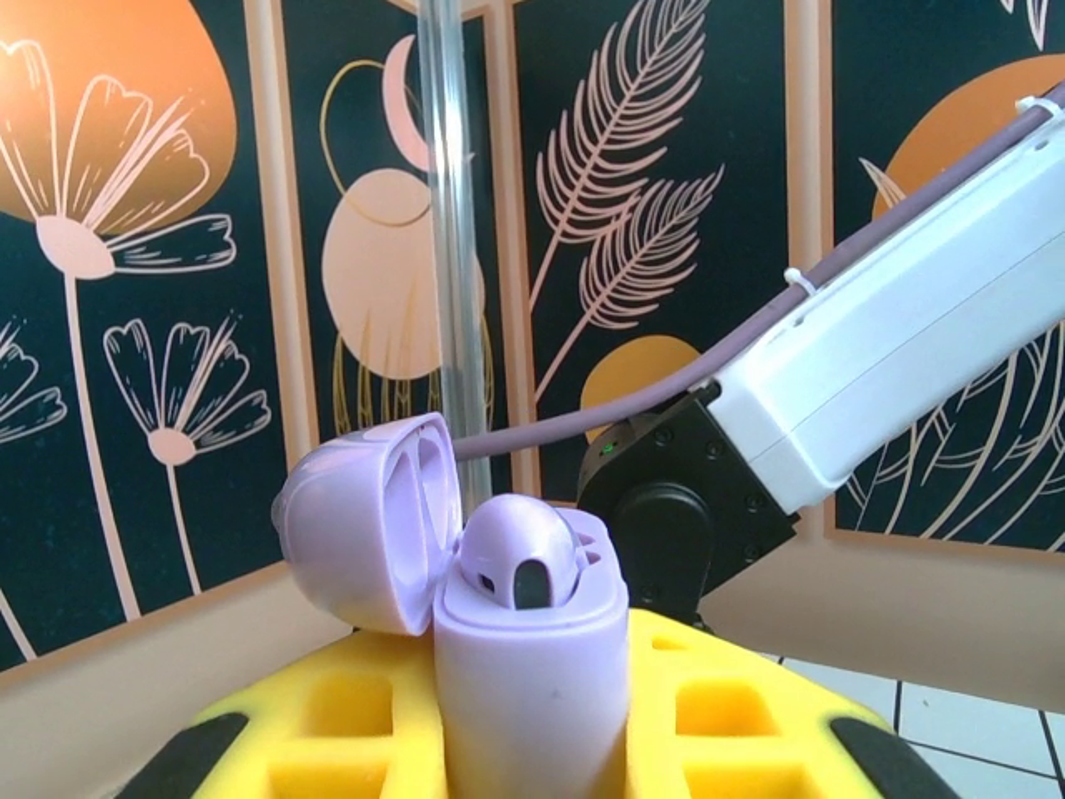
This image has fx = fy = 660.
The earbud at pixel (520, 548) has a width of 13 mm.
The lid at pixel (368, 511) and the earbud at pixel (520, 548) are 16 mm apart.
